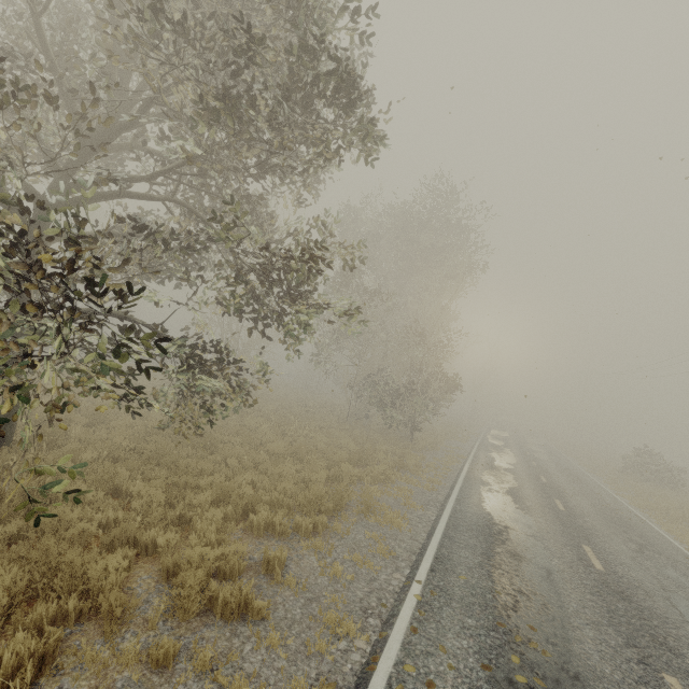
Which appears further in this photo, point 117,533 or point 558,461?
point 558,461

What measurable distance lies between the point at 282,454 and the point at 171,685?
29.5 feet

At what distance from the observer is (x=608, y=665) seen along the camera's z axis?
498 cm

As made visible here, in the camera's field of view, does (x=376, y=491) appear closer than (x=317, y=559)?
No

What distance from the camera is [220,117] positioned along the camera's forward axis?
18.9 feet

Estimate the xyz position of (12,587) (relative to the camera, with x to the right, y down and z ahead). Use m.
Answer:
(-3.98, 2.91, 4.12)

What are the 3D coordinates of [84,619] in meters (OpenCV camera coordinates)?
(-3.14, 3.32, 4.16)

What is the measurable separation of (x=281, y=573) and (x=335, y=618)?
131 centimetres

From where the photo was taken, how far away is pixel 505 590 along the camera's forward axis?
6457mm

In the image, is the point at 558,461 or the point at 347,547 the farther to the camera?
the point at 558,461

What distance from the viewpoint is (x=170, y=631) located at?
4.28m

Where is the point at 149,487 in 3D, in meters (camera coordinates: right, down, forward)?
(-4.08, 2.98, 7.19)

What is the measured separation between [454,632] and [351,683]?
1854 millimetres

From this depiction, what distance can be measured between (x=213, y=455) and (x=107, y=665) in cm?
687

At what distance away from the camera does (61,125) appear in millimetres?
5035

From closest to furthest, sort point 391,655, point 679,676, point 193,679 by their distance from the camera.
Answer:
point 193,679 < point 391,655 < point 679,676

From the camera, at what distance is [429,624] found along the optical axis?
5148 mm

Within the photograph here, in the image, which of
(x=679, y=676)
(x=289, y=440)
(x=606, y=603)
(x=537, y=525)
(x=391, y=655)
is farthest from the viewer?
(x=289, y=440)

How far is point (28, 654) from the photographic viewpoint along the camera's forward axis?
11.0ft

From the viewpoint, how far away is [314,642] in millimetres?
4598

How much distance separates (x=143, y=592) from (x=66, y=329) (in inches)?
150

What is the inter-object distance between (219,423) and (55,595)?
1060 centimetres

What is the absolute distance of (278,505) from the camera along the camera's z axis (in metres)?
8.32
